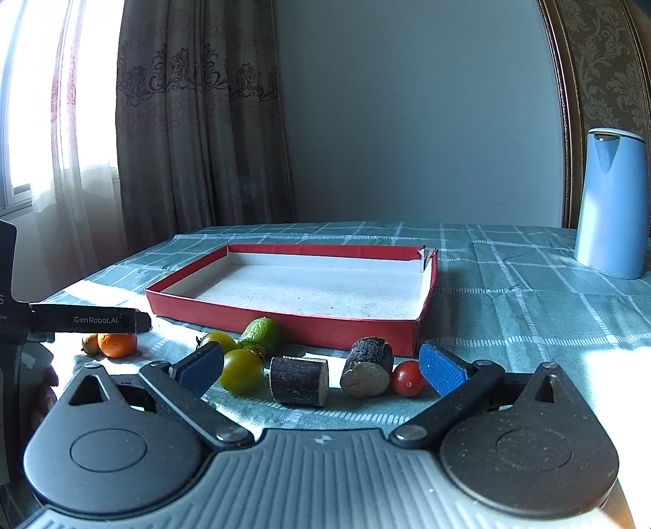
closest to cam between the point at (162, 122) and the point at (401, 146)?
The point at (162, 122).
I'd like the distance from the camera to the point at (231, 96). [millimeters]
1153 mm.
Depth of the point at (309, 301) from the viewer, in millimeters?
345 mm.
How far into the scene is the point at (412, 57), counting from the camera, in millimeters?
949 mm.
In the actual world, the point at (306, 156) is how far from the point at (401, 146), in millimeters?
467 mm.
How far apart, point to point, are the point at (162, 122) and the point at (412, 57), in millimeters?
979 mm.
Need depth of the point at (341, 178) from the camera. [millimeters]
1313 mm.
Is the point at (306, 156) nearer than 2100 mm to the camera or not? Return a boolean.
True
